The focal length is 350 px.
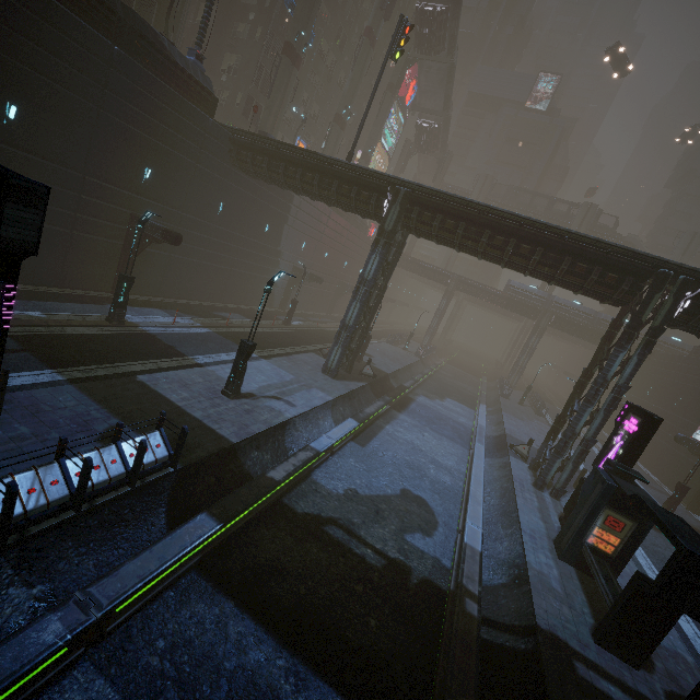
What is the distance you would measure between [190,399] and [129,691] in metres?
8.57

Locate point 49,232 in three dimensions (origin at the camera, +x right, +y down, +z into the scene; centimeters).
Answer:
(-1461, -572, 1703)

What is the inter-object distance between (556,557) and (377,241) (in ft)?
56.2

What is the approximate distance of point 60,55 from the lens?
48.2 ft

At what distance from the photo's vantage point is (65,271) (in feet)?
60.8

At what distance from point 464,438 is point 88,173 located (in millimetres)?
27197

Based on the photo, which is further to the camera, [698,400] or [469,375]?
[469,375]

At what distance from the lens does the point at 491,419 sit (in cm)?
3216

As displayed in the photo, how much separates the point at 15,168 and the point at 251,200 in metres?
14.7

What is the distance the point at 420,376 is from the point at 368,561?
25.9 meters

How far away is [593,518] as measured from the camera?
40.4 ft

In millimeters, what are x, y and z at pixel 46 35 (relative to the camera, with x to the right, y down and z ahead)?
(-12222, -12662, 14094)

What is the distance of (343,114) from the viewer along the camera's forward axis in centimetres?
4009

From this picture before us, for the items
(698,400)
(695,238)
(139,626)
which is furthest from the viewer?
(695,238)

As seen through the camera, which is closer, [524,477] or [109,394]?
[109,394]

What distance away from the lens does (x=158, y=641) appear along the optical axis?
664cm

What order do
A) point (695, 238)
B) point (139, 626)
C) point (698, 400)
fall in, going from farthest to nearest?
1. point (695, 238)
2. point (698, 400)
3. point (139, 626)

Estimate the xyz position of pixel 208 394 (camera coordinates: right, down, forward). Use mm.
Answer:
(-5697, 1782, 14078)

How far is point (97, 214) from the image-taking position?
60.8 feet

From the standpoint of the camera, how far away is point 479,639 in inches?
340

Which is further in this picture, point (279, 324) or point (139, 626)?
point (279, 324)

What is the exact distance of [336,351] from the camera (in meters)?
22.1

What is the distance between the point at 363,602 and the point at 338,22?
57.4 metres
